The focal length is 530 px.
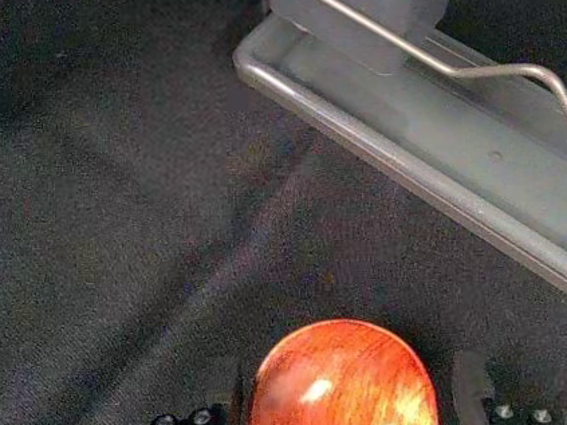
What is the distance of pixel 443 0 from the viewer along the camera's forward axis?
0.184m

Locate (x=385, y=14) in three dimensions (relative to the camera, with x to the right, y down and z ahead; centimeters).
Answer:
(3.2, -6.3, 16.2)

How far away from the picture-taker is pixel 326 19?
185 mm

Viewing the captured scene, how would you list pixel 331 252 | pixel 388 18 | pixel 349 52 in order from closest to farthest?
pixel 388 18 < pixel 349 52 < pixel 331 252

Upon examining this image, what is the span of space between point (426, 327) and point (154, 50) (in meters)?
0.178

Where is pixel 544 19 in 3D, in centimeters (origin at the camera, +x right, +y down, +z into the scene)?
(13.0, -9.6, 24.9)

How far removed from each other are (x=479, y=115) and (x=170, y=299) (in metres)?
0.151

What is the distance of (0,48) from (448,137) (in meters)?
0.218

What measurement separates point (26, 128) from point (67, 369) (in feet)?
0.361

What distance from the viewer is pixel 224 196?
0.228m

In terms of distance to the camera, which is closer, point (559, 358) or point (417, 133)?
point (559, 358)

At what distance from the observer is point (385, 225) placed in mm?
217

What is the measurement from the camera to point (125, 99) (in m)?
0.246

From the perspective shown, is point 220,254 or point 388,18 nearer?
point 388,18

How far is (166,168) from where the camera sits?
23.4 cm

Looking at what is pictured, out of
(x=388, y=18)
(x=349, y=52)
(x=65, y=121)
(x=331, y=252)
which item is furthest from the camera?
(x=65, y=121)

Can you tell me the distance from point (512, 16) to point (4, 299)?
0.264m

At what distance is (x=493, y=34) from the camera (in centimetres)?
24.6

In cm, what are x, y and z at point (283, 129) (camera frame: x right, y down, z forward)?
(0.0, -3.7, 23.6)

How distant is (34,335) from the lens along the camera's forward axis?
21.5cm

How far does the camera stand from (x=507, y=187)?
212mm

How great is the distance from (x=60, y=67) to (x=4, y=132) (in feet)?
0.130

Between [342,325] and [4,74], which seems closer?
[342,325]
